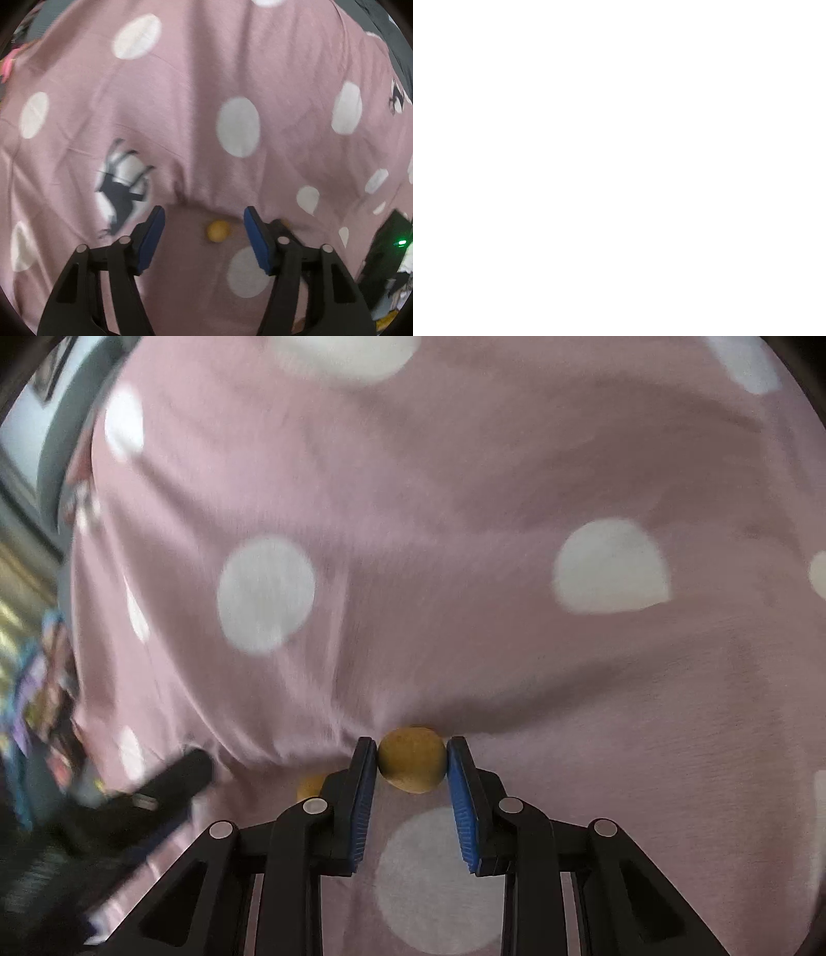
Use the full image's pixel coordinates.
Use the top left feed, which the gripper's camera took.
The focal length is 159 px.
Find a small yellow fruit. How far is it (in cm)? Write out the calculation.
Location: (218, 231)
Endpoints: (204, 231), (231, 231)
Size in the image = 231 - 204 = 27 px
Physical size ≈ 2.9 cm
Depth = focal length × physical size / size in the image = 159 × 2.9 / 27 = 17.1 cm
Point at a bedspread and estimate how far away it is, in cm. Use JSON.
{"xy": [181, 90], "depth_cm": 14.0}
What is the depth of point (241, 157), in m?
0.186
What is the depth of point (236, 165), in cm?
18.0
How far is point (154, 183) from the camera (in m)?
0.142
